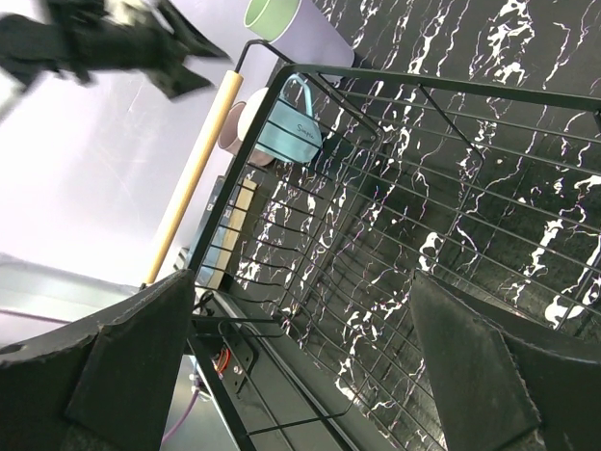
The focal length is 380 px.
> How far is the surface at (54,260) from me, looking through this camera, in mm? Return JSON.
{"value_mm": 731}
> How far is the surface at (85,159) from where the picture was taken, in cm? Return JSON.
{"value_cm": 70}
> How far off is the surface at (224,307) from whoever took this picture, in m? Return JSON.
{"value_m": 0.63}
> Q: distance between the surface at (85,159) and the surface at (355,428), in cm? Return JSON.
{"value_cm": 65}
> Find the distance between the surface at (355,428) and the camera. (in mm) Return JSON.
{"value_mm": 390}
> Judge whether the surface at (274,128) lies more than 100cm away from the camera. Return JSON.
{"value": false}
